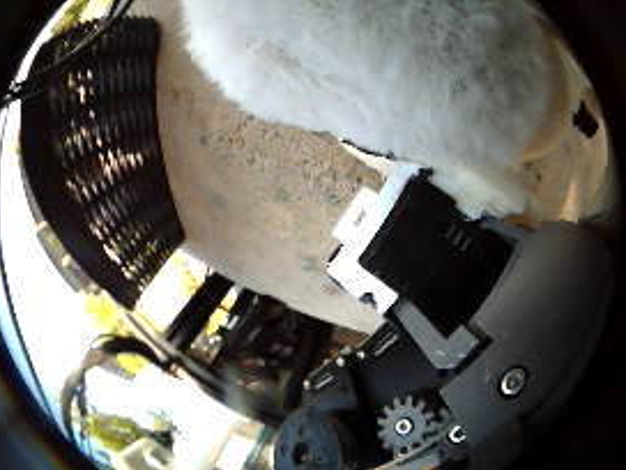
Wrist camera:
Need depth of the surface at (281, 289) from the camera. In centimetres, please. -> 23.6 centimetres
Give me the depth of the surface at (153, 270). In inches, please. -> 7.3 inches
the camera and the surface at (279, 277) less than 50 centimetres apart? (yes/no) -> yes
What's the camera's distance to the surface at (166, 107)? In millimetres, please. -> 102 millimetres
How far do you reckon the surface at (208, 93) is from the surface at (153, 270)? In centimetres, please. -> 23.5 centimetres
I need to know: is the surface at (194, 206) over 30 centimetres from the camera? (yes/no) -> no
